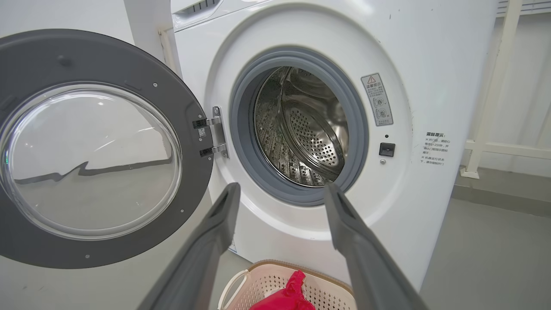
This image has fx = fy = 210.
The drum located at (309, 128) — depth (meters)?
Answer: 0.806
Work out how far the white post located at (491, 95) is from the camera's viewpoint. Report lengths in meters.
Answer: 0.855
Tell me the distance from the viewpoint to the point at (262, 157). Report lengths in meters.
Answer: 0.623
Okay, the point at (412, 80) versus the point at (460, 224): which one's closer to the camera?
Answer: point at (412, 80)
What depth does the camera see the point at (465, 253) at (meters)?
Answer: 0.720
